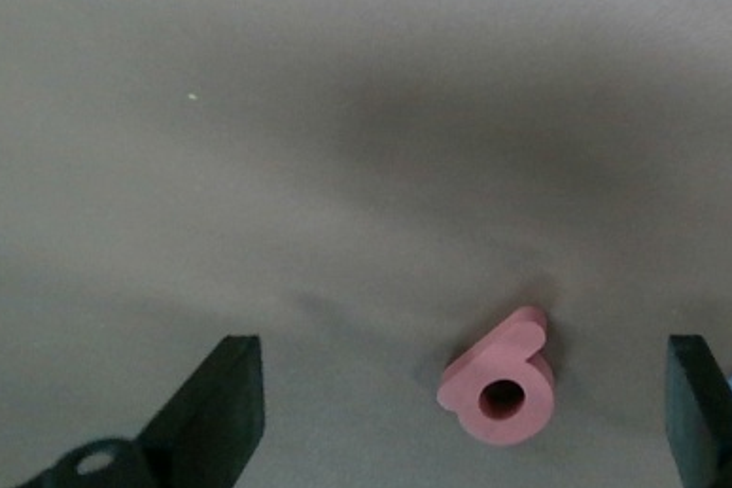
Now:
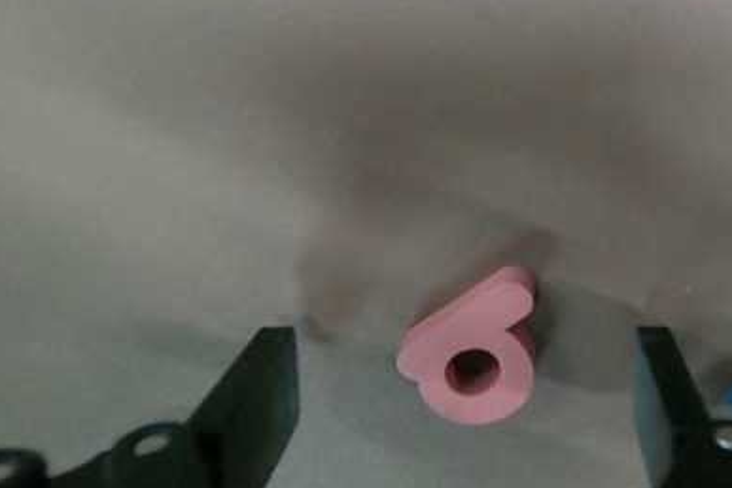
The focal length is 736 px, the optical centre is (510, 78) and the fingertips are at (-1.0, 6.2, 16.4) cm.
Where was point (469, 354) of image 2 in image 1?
[498, 385]
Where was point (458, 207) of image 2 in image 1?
[477, 260]
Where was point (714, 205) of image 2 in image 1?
[690, 236]
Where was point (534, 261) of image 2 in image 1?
[544, 300]
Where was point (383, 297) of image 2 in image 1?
[421, 343]
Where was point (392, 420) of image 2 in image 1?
[437, 448]
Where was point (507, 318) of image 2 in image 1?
[526, 351]
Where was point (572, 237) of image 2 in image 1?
[574, 276]
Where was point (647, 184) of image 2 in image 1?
[633, 222]
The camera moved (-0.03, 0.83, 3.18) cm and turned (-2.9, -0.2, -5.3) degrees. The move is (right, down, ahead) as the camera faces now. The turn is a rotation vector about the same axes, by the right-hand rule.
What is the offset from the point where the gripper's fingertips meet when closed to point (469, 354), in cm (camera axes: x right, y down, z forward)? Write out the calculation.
In image 1: (498, 385)
Lens distortion: small
With the camera's turn undone = (498, 385) rotated by (2.9, 0.2, 5.3) degrees = (475, 340)
Parallax in y = 340 − 354 = -14 px
Pixels from centre = 340 − 78 = 262 px
Depth = (focal length × move down − pixels from centre × move ahead) / parallax = (736 × 0.83 − 262 × 3.18) / (-14) = (610.88 − 833.16) / (-14) = -222.28 / (-14) = 15.9 cm
Right of the camera = (x − centre x) × depth / focal length = (469 − 510) × 15.9 / 736 = -0.9 cm
Down from the camera = (y − centre y) × depth / focal length = (354 − 78) × 15.9 / 736 = 6.0 cm
Offset = (right, down, depth) − fingertips = (-0.9, 6.0, 15.9) − (-1.0, 6.2, 16.4) = (0.1, -0.2, -0.5) cm
Is that point where the fingertips would close? yes
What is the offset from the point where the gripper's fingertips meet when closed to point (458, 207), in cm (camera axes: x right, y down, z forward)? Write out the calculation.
In image 1: (477, 260)
Lens distortion: small, but there's too little parallax to triangulate reliably
Estimated depth ≈ 14.8 cm
Right of the camera = (x − centre x) × depth / focal length = (458 − 510) × 14.8 / 736 = -1.0 cm
Down from the camera = (y − centre y) × depth / focal length = (207 − 78) × 14.8 / 736 = 2.6 cm
Offset = (right, down, depth) − fingertips = (-1.0, 2.6, 14.8) − (-1.0, 6.2, 16.4) = (0.0, -3.6, -1.6) cm
Is that point where the fingertips would close? no
